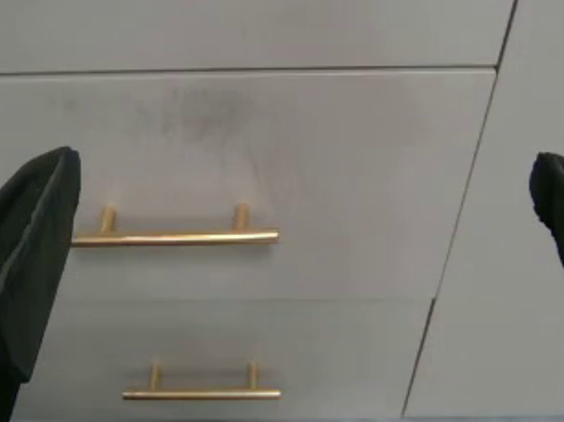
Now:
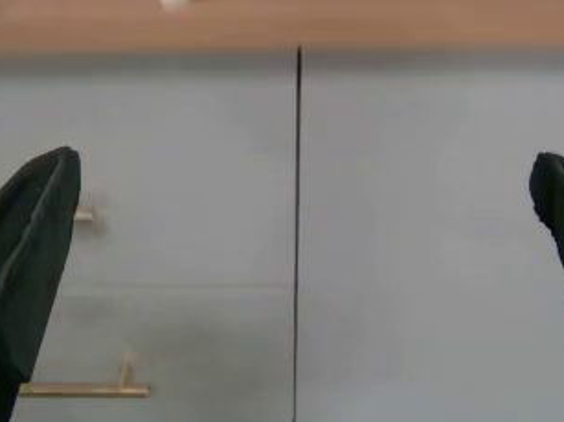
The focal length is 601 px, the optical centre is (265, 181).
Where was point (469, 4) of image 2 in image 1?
out of view
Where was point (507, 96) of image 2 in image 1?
out of view
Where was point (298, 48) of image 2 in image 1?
out of view
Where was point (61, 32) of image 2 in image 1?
out of view
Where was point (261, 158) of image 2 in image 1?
out of view
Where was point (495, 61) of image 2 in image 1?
out of view
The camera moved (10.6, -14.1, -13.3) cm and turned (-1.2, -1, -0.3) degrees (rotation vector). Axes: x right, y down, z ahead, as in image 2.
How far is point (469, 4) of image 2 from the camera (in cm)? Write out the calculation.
Match in image 1: out of view, so can't triangulate
Depth by eye ≈ 30.5 cm
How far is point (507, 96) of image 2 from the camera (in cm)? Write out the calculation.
Match in image 1: out of view, so can't triangulate
Depth by eye ≈ 34.1 cm
